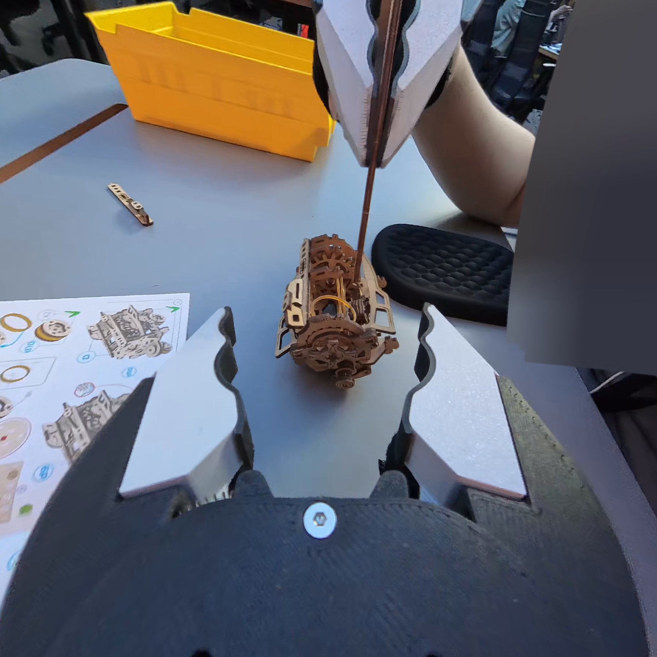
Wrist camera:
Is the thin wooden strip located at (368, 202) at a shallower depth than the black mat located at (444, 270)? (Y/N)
Y
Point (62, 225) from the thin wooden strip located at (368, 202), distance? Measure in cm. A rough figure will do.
Approx. 30 cm
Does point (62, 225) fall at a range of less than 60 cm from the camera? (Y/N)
Y
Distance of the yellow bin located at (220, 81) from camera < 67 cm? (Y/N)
Y
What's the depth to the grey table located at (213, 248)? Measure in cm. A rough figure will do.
Approx. 27 cm
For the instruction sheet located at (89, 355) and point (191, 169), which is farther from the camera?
Point (191, 169)
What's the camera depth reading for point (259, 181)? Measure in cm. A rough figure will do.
Approx. 36 cm
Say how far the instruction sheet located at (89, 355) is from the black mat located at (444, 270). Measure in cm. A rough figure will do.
Approx. 31 cm
